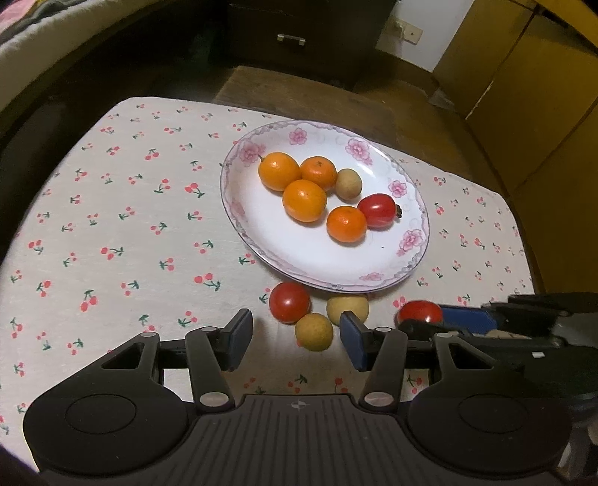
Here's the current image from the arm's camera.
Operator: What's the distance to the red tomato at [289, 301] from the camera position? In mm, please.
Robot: 181 millimeters.
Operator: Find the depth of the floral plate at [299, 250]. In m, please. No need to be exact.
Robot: It's 0.22 meters away.
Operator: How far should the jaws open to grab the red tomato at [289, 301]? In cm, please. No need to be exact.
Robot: I'd say 3 centimeters.
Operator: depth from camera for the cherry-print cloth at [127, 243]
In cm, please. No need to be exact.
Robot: Depth: 19 centimeters.
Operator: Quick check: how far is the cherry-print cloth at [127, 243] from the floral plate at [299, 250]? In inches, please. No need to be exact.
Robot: Roughly 5 inches.
